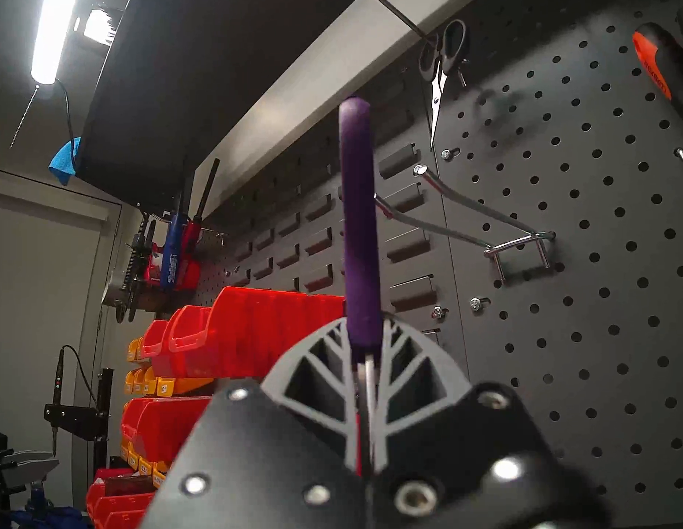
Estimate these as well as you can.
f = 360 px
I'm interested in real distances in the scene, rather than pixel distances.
The distance from the spot at pixel [72, 368] to the spot at pixel [21, 129] is 162.5 cm.
The depth at the spot at pixel [72, 368] is 204.3 cm.
The spot at pixel [310, 291] appears at a camera distance of 47.7 cm.
Measured from the camera, the spot at pixel [398, 353] is 10.2 cm away.
Measured from the camera, the spot at pixel [21, 129] is 206.9 cm away.
The spot at pixel [73, 399] has a depth from the camera of 200.2 cm.
The spot at pixel [317, 25] lies at roughly 57.0 cm from the camera.
